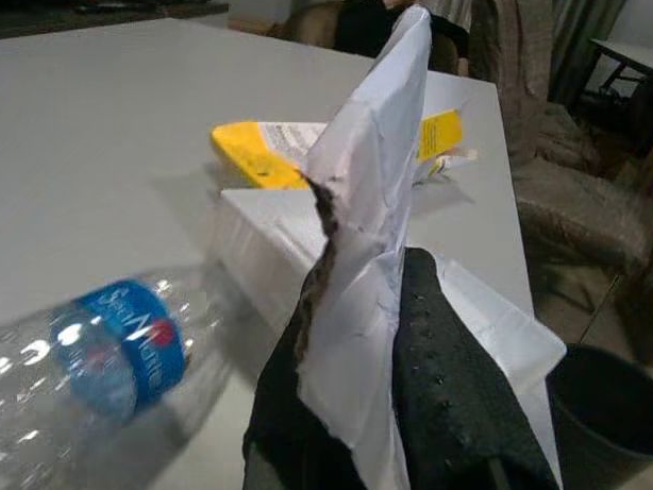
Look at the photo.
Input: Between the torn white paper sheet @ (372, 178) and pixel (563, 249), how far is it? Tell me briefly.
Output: About 102.8cm.
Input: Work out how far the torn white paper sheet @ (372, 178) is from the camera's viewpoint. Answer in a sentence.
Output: I'd estimate 6.8cm.
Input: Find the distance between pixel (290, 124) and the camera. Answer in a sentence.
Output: The depth is 34.1cm.
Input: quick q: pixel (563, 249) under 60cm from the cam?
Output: no
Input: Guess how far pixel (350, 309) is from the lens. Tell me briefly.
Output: 6.4cm or so.
